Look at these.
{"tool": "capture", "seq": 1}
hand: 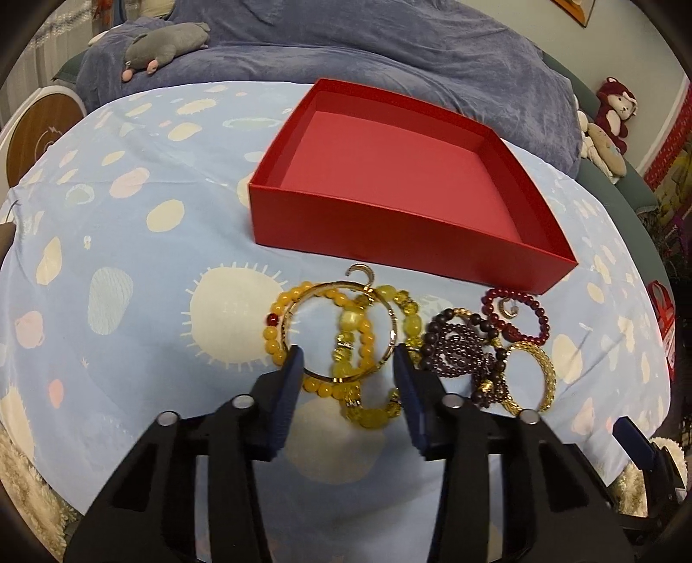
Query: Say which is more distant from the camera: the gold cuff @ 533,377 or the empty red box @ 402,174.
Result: The empty red box
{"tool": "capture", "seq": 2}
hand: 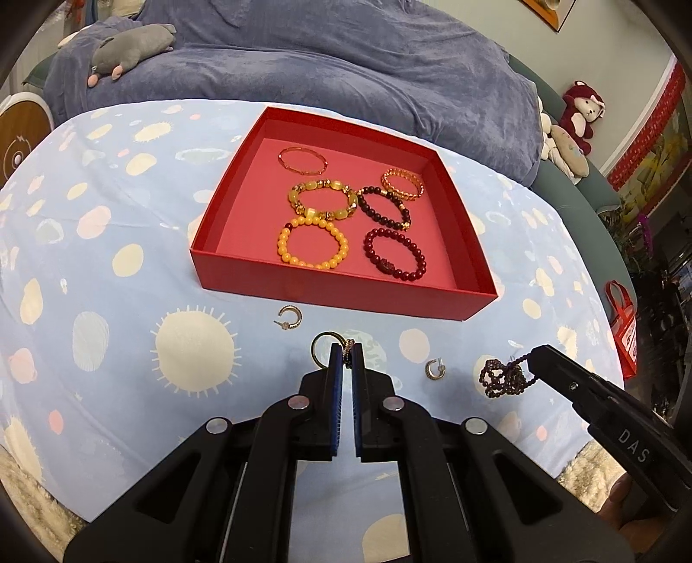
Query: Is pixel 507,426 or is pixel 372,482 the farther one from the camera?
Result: Pixel 507,426
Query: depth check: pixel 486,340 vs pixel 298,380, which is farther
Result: Pixel 486,340
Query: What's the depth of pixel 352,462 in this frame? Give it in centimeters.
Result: 15.0 centimetres
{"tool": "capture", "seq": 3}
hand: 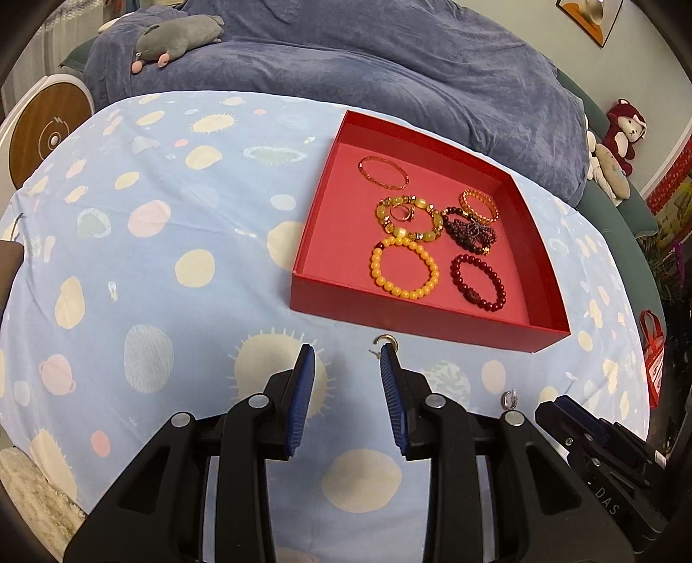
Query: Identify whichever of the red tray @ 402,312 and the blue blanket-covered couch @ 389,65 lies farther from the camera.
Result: The blue blanket-covered couch
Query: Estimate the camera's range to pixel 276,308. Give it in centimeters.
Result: 18.2 centimetres
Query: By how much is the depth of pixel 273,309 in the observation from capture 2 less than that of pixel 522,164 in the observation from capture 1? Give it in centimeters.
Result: 17.1 centimetres
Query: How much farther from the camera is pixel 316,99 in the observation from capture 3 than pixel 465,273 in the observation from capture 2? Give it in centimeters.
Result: 42.7 centimetres
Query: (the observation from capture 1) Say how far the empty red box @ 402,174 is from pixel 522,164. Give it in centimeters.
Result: 30.6 centimetres
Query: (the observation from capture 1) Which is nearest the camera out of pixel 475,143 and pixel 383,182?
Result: Pixel 383,182
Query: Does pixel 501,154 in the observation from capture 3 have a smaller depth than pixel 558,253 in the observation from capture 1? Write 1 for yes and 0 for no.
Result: 0
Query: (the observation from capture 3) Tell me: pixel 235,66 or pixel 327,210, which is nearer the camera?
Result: Pixel 327,210
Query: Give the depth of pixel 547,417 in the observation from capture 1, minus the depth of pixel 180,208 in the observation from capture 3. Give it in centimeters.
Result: -7.2 centimetres
